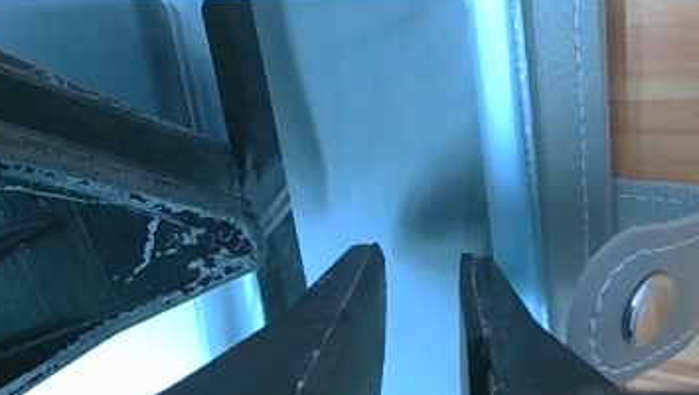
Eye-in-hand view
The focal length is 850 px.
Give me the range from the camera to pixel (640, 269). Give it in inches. 4.7 inches.
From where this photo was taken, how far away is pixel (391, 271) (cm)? 15.9 centimetres.
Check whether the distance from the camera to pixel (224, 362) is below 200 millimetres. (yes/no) Yes.
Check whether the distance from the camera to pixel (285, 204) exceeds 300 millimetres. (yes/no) No.
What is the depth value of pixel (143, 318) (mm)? 148 millimetres.
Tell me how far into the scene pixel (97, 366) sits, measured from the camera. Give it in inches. 9.1 inches.
